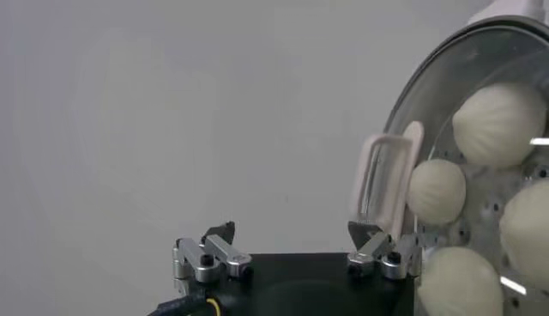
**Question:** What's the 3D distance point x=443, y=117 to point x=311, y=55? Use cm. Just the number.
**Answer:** 30.1

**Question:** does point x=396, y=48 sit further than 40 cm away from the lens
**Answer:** Yes.

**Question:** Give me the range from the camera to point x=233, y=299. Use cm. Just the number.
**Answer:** 13.7

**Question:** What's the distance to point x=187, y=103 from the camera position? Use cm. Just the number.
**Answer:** 57.6

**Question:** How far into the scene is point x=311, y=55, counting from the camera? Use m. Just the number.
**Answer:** 0.564

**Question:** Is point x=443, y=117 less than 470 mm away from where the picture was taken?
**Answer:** Yes.

